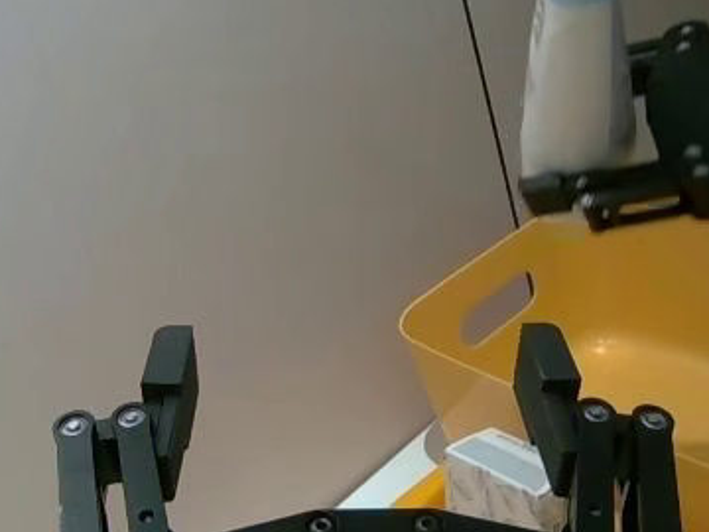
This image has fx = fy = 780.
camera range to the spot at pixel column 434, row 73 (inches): 21.4
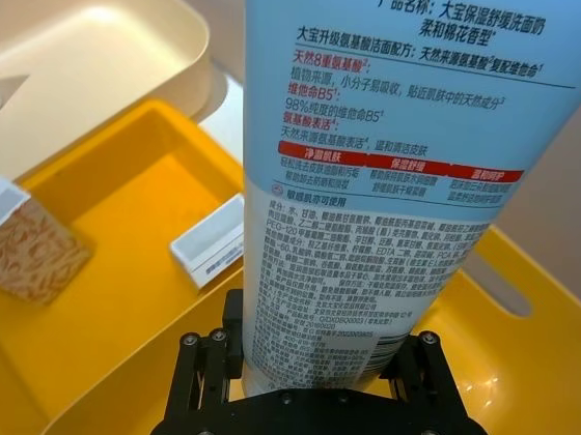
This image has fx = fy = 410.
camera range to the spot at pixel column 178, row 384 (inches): 5.2
